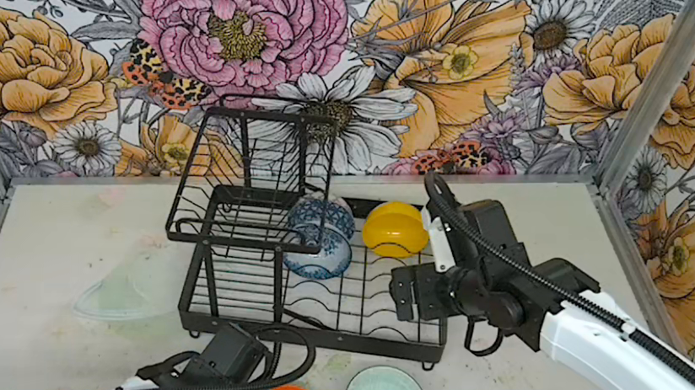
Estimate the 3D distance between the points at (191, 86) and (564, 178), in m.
0.76
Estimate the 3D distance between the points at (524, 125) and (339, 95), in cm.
35.5
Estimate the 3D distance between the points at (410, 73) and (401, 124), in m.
0.11
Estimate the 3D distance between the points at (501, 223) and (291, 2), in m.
0.54
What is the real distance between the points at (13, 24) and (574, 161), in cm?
105.5
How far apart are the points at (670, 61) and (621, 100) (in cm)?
10.9
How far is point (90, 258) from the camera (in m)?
1.12
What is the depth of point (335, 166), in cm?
126.9
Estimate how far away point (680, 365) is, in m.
0.50
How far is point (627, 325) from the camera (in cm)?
54.0
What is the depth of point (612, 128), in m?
1.20
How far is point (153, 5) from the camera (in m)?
1.00
